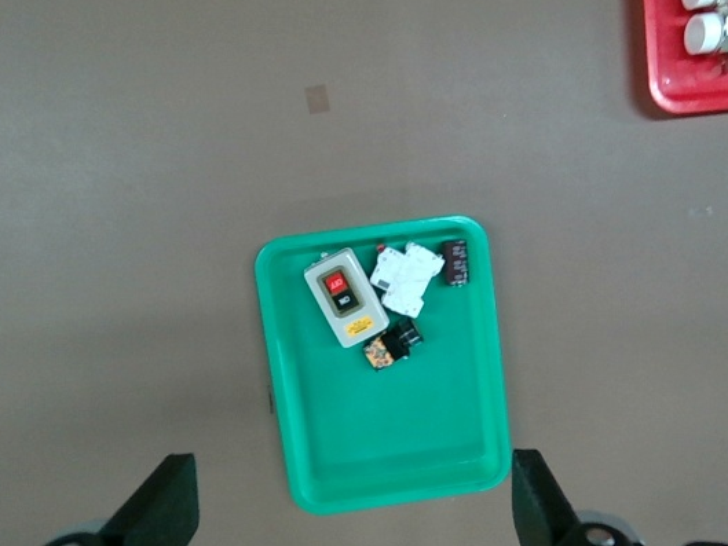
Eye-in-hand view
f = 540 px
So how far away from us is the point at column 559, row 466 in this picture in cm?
66.4 centimeters
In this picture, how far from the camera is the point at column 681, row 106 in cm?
59.0 centimeters
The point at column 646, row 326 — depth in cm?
64.0 centimeters
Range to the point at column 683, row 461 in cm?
66.5 centimeters
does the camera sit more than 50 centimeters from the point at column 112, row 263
yes
